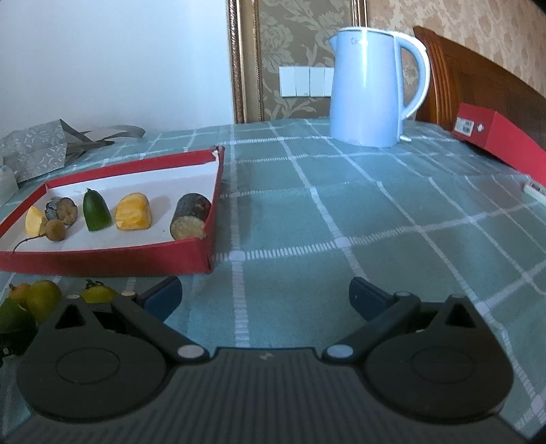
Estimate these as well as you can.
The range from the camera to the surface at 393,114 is 411 mm.
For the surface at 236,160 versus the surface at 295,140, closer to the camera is the surface at 236,160.
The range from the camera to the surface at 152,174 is 328 mm.
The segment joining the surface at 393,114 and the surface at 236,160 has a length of 307 mm.
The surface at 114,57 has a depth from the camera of 578 mm.
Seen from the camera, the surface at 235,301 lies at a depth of 167 mm.
